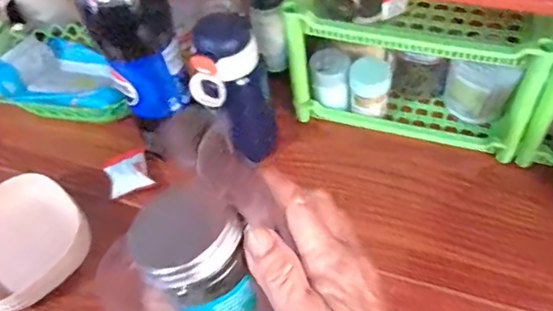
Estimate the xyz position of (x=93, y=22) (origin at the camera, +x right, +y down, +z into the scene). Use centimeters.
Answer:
(-18.4, -13.5, 52.1)

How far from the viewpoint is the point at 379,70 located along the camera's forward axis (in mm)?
607

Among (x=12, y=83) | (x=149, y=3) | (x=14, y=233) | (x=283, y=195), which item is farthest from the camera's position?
(x=12, y=83)

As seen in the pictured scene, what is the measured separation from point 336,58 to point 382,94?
7.2cm

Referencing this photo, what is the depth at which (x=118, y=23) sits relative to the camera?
20.39 inches

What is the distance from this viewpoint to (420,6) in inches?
22.72

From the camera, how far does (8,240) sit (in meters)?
0.62

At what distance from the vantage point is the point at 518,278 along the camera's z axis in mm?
554

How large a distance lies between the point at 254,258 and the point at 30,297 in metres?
0.41

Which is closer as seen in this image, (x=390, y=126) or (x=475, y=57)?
(x=475, y=57)

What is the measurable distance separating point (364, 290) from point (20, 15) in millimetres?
768

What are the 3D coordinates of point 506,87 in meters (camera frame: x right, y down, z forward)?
(0.267, -0.079, 0.571)

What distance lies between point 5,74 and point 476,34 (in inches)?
24.05

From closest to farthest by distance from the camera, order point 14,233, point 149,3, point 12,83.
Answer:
point 149,3
point 14,233
point 12,83

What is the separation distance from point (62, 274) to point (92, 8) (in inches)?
11.42

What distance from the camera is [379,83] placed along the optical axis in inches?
24.07

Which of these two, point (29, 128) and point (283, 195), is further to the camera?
point (29, 128)

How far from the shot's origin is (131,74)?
53.2cm

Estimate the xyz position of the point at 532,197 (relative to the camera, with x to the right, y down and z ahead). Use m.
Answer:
(0.312, 0.051, 0.598)

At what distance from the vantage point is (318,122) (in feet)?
2.21

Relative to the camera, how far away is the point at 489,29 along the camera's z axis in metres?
0.53

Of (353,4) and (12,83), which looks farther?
(12,83)

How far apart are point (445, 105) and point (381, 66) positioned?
0.352ft
